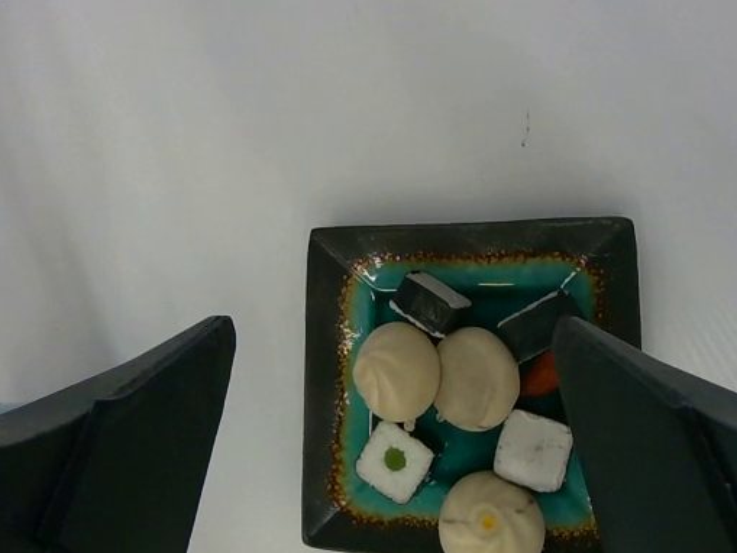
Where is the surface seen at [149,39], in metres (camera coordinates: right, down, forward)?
(-0.188, -0.204, 0.488)

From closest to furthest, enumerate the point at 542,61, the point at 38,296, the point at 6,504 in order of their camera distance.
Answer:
the point at 6,504, the point at 542,61, the point at 38,296

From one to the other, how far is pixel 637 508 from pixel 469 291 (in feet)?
0.871

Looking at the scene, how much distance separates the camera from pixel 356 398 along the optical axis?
1.239ft

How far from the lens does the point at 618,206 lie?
0.345m

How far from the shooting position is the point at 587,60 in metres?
0.359

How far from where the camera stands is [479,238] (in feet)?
1.150

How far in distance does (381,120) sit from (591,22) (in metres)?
0.156

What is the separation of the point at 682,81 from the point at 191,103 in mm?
364

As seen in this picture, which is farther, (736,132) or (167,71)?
(167,71)

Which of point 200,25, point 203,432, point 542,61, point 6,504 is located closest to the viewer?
point 6,504

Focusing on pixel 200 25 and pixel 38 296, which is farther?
pixel 38 296

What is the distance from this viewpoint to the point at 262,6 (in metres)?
0.451

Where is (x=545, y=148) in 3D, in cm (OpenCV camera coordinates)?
(11.6, -8.4, 36.4)

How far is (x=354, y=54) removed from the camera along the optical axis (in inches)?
16.49

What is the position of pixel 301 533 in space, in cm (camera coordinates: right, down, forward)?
(-4.2, 16.5, 37.0)

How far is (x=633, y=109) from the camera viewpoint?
1.138 ft

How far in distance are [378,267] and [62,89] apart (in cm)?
35.5

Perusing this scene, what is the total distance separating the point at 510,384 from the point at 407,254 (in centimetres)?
10.8

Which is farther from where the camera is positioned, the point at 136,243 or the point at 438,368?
the point at 136,243

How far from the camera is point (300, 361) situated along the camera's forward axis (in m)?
0.411

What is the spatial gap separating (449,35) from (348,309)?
20.6 cm

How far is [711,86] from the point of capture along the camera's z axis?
1.089 feet
